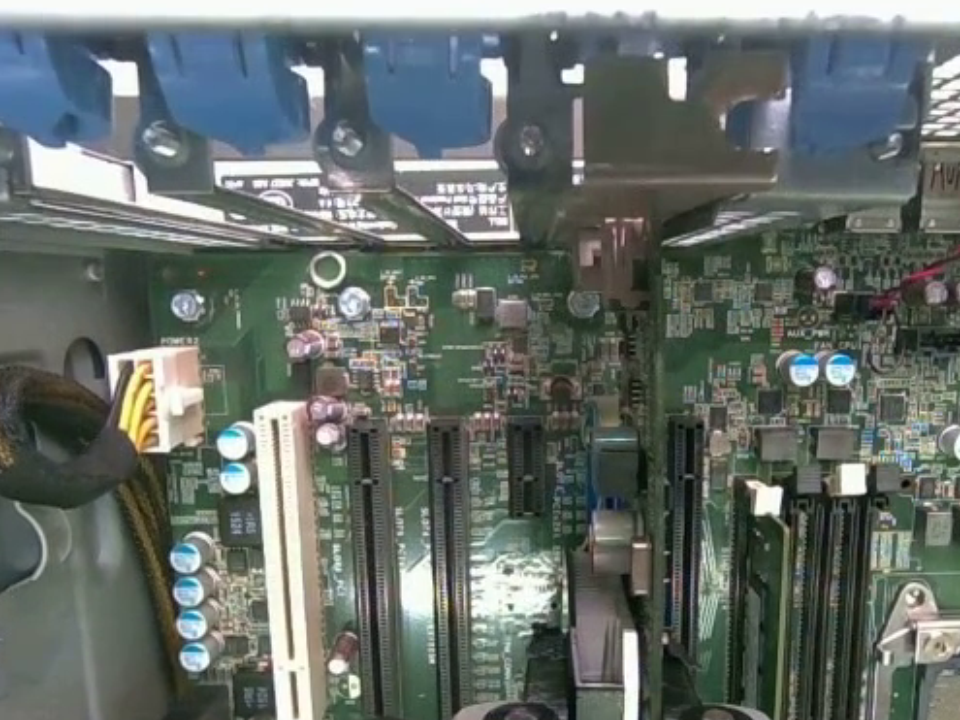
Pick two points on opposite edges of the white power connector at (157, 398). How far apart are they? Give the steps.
Real size ≈ 2.4 cm
Edge pixels: (151, 348), (164, 450)
Apparent size = sqrt((164 - 151)^2 + (450 - 348)^2) = 103 px
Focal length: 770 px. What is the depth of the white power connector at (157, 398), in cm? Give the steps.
Distance = focal length * real size / apparent size = 770 * 2.4 / 103 = 17.9 cm
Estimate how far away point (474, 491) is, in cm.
20.5
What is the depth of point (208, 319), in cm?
19.5
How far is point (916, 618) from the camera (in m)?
0.215
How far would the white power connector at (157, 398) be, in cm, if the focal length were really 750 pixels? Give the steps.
Distance = focal length * real size / apparent size = 750 * 2.4 / 103 = 17.5 cm
